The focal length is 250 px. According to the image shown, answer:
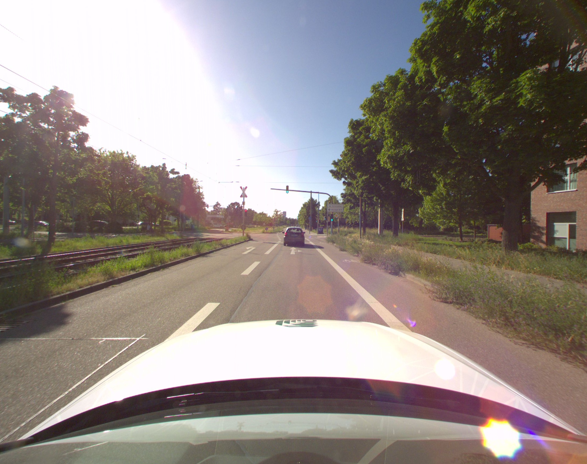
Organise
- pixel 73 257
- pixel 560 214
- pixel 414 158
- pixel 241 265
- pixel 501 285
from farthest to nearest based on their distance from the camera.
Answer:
pixel 560 214 → pixel 73 257 → pixel 414 158 → pixel 241 265 → pixel 501 285

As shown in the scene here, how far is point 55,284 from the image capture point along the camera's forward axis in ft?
18.4

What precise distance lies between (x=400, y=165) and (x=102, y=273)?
12.6m

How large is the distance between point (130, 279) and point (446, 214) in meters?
36.8

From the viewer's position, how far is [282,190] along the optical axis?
28.4 m

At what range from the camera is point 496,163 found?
24.8 ft

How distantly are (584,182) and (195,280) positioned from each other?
27.8m

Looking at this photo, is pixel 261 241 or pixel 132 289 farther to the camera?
pixel 261 241

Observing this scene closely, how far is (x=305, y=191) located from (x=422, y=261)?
21547 mm

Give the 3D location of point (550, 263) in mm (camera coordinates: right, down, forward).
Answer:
(7510, 908, 7403)

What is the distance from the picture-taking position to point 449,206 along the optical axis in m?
28.0

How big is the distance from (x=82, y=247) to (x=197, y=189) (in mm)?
59515

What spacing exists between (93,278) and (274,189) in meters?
22.9

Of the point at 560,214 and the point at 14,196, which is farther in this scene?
the point at 14,196

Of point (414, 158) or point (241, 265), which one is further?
point (414, 158)

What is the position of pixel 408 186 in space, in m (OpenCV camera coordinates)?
(5.65, -2.22, 12.34)

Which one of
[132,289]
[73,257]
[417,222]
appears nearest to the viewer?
[132,289]

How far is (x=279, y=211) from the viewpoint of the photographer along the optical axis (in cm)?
6882

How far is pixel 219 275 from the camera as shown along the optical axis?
7825mm

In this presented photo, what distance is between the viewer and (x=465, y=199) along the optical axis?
2793cm

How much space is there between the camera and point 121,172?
147 feet

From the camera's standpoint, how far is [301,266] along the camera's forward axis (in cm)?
975

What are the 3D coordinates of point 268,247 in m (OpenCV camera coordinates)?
(-1.85, 1.09, 18.43)
